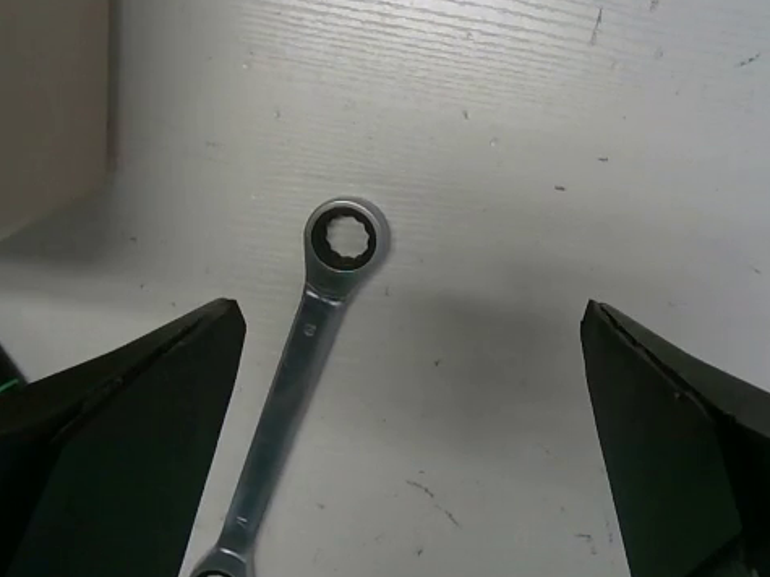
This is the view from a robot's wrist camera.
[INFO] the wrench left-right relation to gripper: Left
